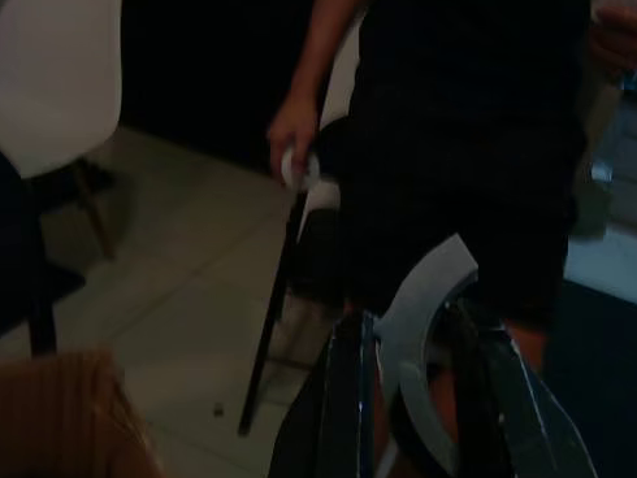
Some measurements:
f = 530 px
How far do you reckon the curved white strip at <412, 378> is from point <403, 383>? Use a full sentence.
The direct distance between the curved white strip at <412, 378> and point <403, 383> works out to 0.2 centimetres.

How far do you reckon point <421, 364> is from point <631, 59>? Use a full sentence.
The direct distance between point <421, 364> and point <631, 59> works out to 70.0 centimetres.

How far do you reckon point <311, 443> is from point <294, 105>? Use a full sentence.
The direct distance between point <311, 443> and point <294, 105> works out to 83.0 centimetres.

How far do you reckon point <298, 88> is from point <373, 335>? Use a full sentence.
The direct distance between point <298, 88> and point <373, 335> works out to 80.2 centimetres.

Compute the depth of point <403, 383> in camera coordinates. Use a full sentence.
From the lens, point <403, 383> is about 9.6 centimetres away.

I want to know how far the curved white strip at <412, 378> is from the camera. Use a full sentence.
From where the picture was taken, the curved white strip at <412, 378> is about 9.6 centimetres away.

